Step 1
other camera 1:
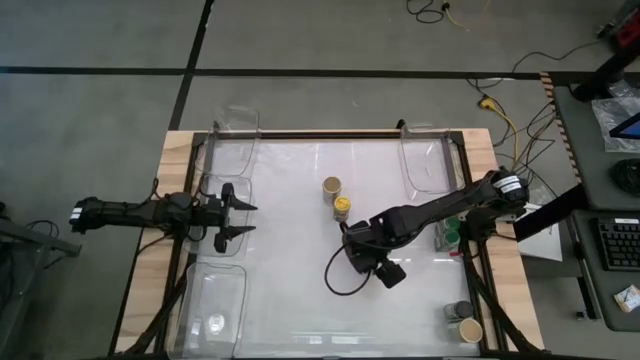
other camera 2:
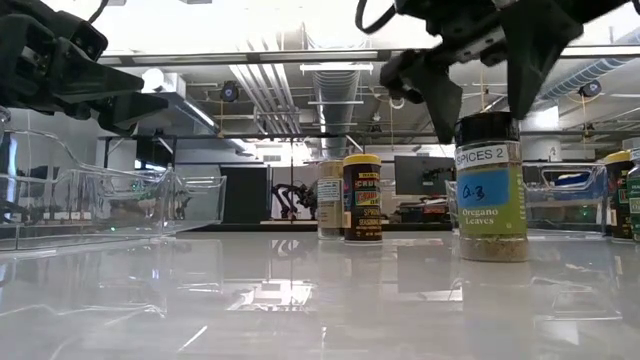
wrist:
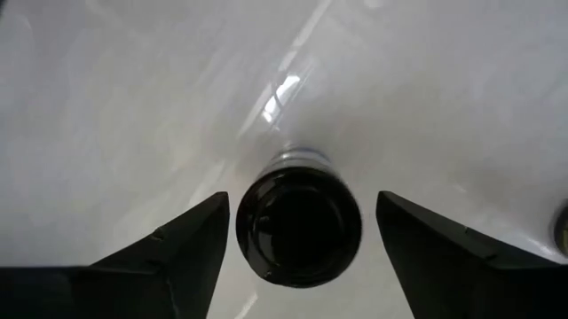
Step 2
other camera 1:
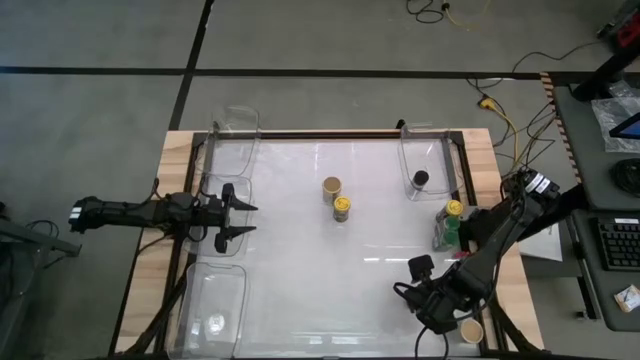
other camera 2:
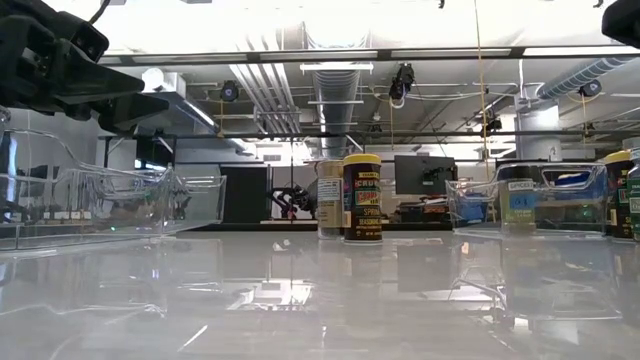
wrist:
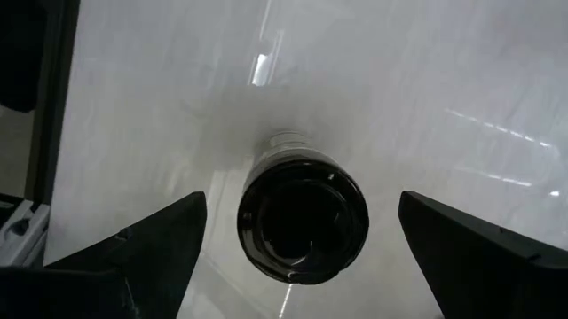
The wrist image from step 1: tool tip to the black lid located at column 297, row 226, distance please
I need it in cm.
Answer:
1.5 centimeters away.
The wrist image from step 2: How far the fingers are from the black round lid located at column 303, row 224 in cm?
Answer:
About 1.8 centimeters straight-line.
